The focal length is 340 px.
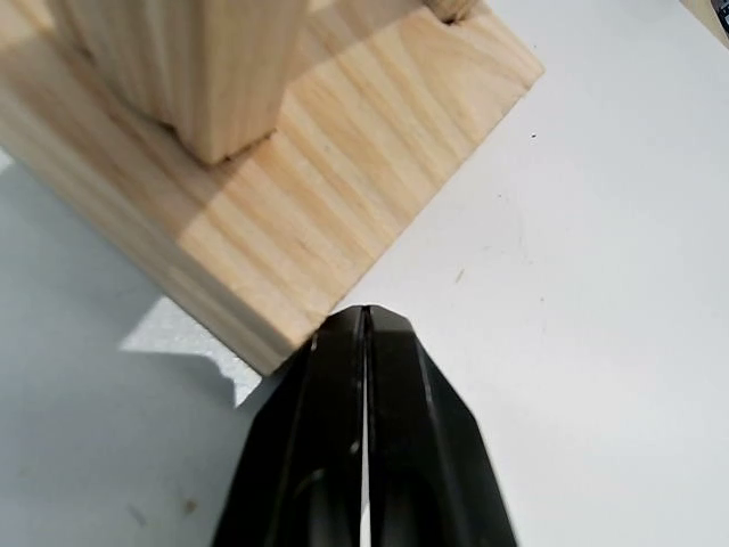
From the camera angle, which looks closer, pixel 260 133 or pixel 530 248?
pixel 260 133

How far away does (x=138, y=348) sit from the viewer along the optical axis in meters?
0.079

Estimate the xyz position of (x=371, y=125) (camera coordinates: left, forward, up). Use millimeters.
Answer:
(-2, 97, 47)

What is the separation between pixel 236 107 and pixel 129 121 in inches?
1.00

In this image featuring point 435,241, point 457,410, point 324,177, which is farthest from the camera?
point 435,241

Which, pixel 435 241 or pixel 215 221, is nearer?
pixel 215 221

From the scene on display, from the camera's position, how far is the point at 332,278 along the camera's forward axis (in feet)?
0.265

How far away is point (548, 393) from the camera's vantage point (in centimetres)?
11.6

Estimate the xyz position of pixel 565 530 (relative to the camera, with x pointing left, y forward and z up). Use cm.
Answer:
(-6.0, 10.2, -7.0)

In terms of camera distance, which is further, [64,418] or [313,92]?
[313,92]

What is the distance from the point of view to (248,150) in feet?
0.262

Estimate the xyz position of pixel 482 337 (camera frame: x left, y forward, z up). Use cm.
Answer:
(-3.9, 11.3, -1.5)

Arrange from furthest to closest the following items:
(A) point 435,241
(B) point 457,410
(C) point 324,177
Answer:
1. (A) point 435,241
2. (C) point 324,177
3. (B) point 457,410

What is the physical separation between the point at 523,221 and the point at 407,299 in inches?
2.50

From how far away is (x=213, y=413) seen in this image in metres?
0.081

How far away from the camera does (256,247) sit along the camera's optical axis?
2.95 inches

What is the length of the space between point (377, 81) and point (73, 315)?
0.324ft

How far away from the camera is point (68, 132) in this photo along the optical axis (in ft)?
0.218

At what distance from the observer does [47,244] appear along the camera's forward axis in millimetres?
78

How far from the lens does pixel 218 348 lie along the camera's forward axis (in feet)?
0.284

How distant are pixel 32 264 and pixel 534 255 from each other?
0.490 feet

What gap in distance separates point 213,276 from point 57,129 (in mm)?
40
